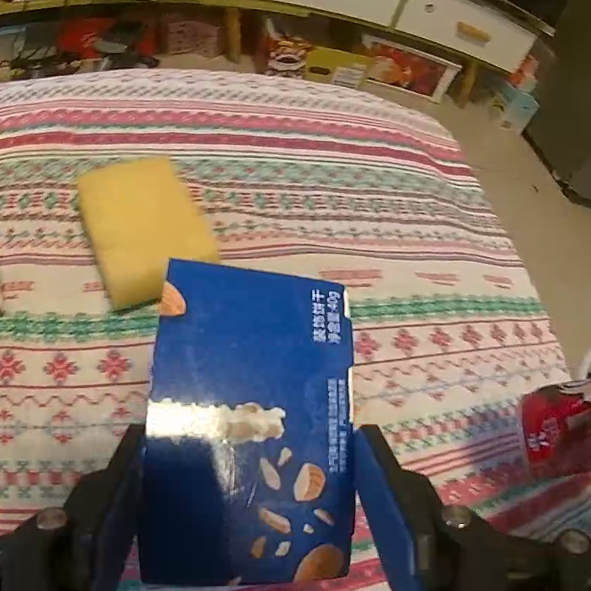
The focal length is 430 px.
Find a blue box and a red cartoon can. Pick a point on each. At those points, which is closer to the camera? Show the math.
Blue box: pixel (249, 491), depth: about 10.4 cm
Red cartoon can: pixel (563, 443), depth: about 16.0 cm
Compare the depths: 10.4 < 16.0
Closer: blue box
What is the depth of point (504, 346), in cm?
26.6
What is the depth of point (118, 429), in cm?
19.1
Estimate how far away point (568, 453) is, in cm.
15.8
